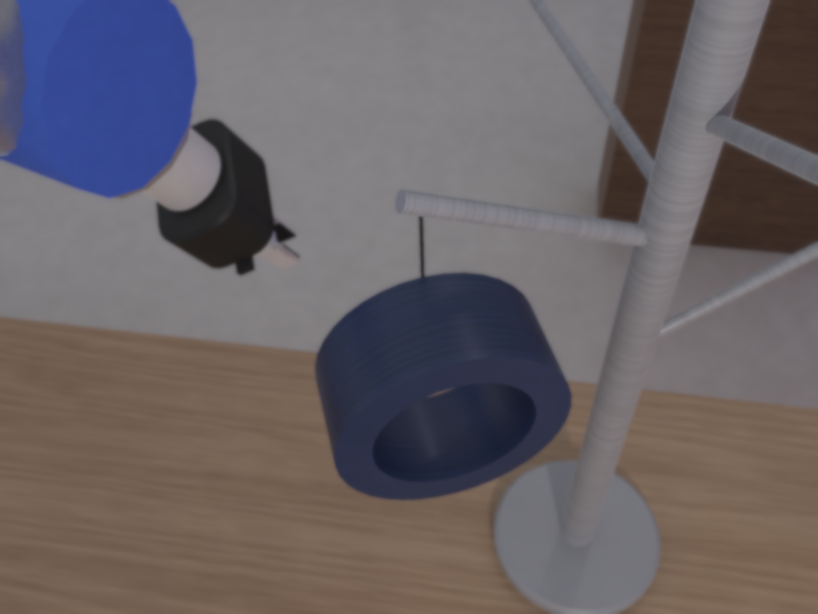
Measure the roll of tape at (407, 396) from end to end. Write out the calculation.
Actual span ≈ 10.2 cm
Edges: (327, 429), (547, 341)
Span in pixels = √((547 - 327)² + (429 - 341)²) = 237 px
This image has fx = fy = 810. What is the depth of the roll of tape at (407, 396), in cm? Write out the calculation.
Distance = focal length · actual span / span in pixels = 810 · 10.2 / 237 = 34.9 cm
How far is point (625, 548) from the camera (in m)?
0.59
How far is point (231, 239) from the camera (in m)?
0.51
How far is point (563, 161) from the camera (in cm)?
229.5
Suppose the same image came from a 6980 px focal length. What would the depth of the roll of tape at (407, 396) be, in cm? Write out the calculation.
Distance = focal length · actual span / span in pixels = 6980 · 10.2 / 237 = 300.4 cm
